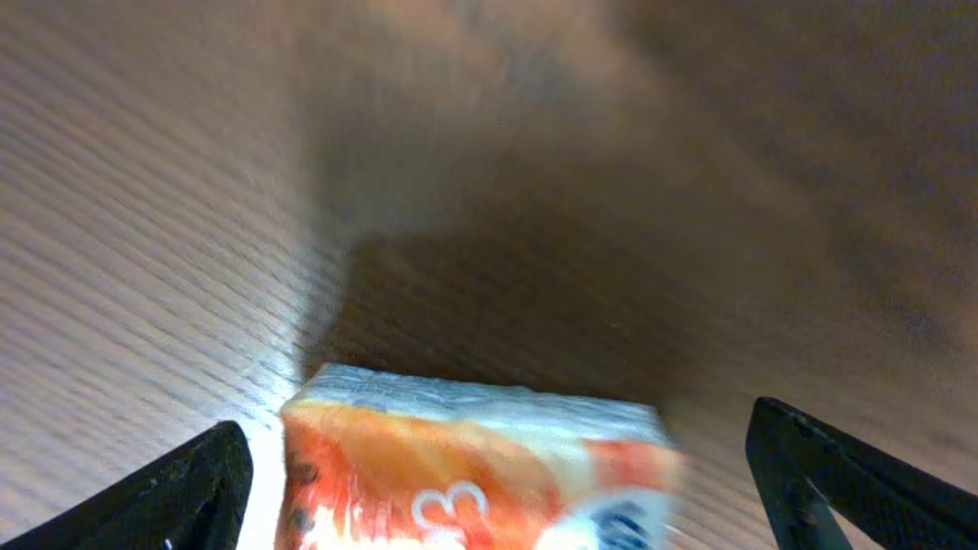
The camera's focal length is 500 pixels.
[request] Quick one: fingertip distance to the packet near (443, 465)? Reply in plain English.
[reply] Measured at the fingertips, my distance to the packet near (443, 465) is 0.5 inches.
